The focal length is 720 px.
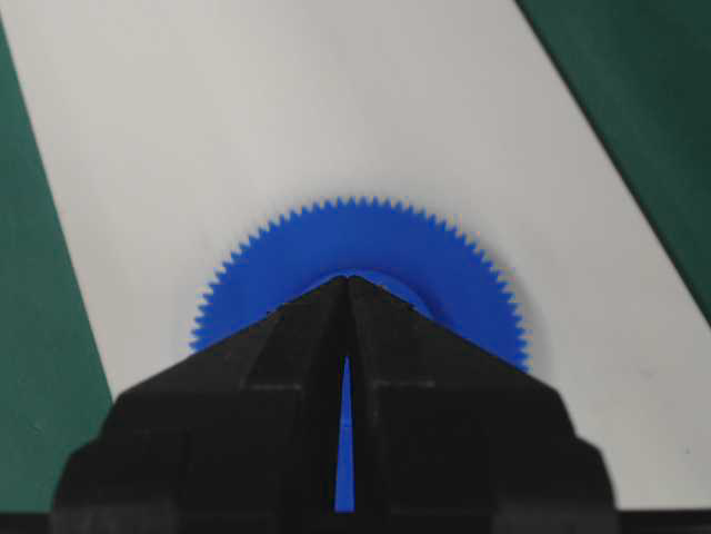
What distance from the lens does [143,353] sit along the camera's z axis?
0.953ft

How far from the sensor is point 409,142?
1.026ft

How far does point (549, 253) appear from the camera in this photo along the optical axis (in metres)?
0.291

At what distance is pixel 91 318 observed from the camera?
295mm

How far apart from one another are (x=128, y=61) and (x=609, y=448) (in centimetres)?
26.8

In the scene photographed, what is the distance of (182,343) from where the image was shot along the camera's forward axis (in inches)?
11.46

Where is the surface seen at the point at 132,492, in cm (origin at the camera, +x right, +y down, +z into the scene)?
(-2.0, 2.0, 6.6)

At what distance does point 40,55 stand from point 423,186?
0.636ft

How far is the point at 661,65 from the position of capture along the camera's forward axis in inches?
13.16

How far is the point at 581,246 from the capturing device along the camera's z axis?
0.957 feet

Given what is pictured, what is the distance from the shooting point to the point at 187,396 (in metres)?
0.082

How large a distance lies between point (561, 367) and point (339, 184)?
11.8 centimetres

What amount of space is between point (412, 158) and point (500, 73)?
5.8 cm

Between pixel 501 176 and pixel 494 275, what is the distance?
1.93 inches

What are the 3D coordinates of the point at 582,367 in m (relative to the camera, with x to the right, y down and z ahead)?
(0.088, 0.034, 0.275)

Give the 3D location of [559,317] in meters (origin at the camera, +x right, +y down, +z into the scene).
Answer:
(0.081, 0.016, 0.282)

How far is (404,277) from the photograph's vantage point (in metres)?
0.286

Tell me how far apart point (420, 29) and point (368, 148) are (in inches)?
2.60
